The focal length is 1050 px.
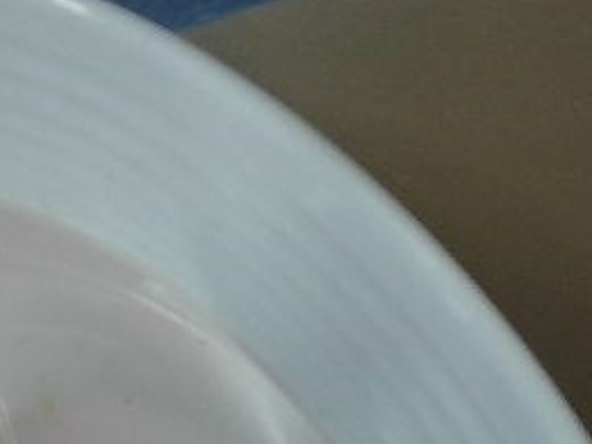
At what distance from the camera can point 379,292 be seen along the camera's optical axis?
0.11 metres

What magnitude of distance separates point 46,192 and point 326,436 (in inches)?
1.93

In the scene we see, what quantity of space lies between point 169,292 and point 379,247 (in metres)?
0.03

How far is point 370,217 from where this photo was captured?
10.7 cm

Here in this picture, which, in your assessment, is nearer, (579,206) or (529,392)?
(529,392)

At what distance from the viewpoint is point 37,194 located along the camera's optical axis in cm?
13.8

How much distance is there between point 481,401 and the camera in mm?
104

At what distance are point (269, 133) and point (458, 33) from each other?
31mm

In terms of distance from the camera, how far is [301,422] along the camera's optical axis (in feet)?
0.48

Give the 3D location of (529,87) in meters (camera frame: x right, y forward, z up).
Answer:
(0.028, 0.126, 0.016)

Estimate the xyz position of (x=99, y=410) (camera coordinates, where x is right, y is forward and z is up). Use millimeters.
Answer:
(-32, 171, -31)

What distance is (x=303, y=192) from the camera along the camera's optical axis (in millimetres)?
111

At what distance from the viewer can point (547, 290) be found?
130mm

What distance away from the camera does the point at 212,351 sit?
150mm

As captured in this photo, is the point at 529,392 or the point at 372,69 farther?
the point at 372,69

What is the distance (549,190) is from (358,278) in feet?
0.10

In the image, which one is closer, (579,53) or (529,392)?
(529,392)

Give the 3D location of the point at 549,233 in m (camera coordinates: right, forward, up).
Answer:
(0.031, 0.129, -0.001)

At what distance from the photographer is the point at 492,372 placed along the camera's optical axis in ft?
0.34

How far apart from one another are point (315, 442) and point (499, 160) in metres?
0.05

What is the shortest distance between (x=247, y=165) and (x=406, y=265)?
0.02 meters
